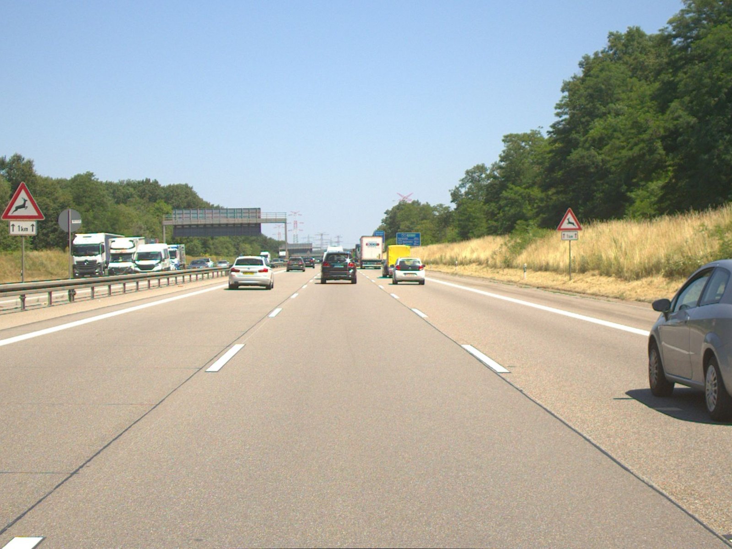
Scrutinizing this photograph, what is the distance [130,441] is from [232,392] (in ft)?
14.9

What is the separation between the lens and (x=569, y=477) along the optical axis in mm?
10530

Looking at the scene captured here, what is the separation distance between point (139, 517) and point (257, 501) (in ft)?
2.90

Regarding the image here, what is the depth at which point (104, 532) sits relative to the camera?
847cm

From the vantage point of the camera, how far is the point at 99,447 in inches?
479

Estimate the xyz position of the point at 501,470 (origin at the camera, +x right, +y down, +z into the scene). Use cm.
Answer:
(95, 136, 1096)

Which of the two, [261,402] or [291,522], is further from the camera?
[261,402]

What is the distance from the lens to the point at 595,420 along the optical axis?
1424cm

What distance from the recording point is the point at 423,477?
34.6 ft

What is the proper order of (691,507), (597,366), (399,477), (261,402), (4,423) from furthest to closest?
(597,366), (261,402), (4,423), (399,477), (691,507)

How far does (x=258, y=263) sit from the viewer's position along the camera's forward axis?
6616 cm

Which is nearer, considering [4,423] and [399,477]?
[399,477]

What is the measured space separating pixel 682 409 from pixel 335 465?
210 inches

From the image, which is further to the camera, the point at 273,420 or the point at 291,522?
the point at 273,420

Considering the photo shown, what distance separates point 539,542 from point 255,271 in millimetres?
58099

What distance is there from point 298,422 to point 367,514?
4866 mm

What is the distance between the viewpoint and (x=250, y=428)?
13498 millimetres

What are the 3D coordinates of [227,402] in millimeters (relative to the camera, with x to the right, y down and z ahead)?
(-1394, 1279, 15748)

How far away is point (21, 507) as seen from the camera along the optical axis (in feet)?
30.3

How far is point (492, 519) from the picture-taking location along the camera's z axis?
8990mm

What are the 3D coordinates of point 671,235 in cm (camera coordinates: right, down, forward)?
(1262, -159, 6473)

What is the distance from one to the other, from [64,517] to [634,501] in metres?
3.46

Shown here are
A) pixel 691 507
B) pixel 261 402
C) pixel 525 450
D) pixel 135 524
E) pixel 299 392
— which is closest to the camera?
pixel 135 524
